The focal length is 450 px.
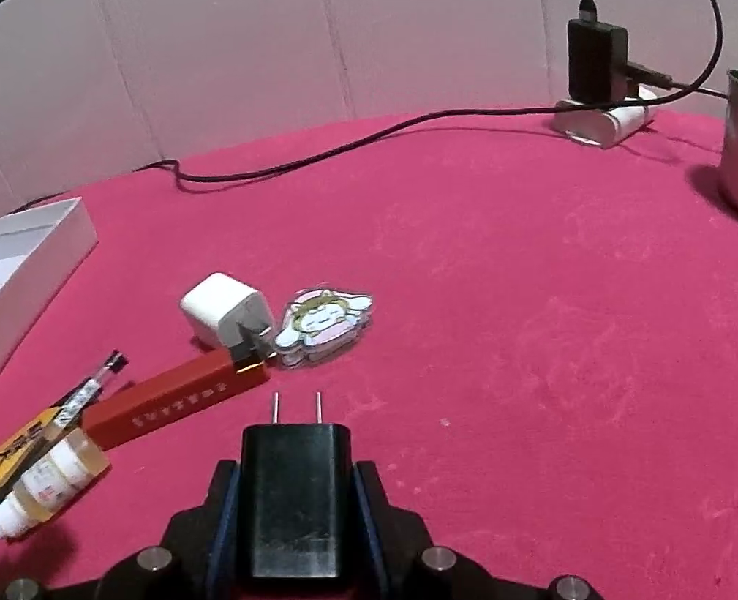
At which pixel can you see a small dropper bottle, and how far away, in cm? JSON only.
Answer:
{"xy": [55, 484], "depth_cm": 12.4}

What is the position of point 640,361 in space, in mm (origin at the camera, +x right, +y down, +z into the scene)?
(110, 20, 155)

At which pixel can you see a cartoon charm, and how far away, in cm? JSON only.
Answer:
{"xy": [326, 323], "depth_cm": 17.5}

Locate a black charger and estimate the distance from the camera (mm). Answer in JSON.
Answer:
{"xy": [297, 491], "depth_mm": 101}

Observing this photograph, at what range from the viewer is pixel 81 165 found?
0.396 meters

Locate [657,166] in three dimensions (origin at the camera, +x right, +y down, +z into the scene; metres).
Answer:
(0.217, -0.104, 0.274)

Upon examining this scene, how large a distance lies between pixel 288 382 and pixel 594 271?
151 mm

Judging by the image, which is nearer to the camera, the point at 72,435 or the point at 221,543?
the point at 221,543

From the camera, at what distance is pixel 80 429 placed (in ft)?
0.469

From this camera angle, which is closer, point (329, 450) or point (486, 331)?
point (329, 450)

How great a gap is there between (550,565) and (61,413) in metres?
0.185

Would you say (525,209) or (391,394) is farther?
(525,209)

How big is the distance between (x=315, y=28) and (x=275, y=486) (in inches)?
14.58

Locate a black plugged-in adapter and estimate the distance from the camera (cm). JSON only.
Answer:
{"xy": [597, 59], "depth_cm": 26.4}

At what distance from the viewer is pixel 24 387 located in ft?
0.621

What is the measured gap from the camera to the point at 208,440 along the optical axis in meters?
0.154

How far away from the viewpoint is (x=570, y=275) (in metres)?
0.198

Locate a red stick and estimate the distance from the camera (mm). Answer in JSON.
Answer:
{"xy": [176, 407], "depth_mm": 158}

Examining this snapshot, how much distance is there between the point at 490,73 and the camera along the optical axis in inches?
14.53

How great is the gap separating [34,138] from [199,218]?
0.275m

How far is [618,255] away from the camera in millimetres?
205

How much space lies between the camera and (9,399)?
0.602 feet

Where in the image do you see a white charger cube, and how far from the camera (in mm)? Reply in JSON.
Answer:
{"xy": [224, 315], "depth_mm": 167}
